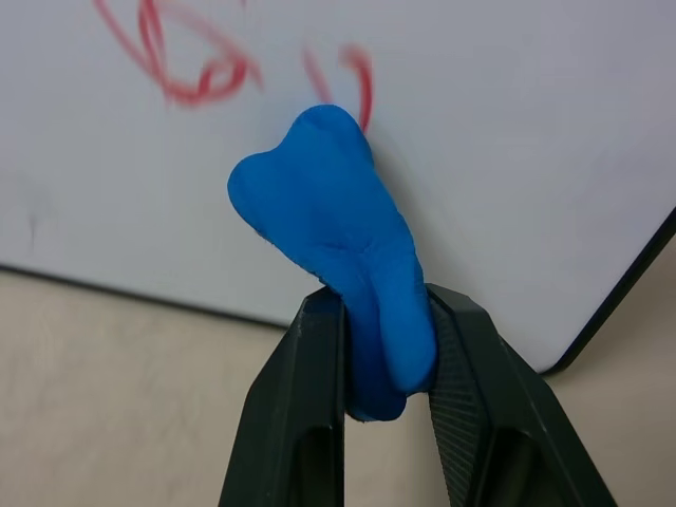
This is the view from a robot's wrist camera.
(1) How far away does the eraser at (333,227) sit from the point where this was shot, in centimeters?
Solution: About 9.0 cm from the camera.
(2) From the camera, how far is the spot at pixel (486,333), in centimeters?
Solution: I'd say 7.3 cm.
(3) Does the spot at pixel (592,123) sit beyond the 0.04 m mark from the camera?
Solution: Yes
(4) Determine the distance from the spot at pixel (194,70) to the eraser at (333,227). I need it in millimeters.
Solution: Approximately 62 mm.
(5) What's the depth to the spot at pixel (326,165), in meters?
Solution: It's about 0.094 m away.
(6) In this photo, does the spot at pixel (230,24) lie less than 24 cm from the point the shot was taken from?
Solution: Yes
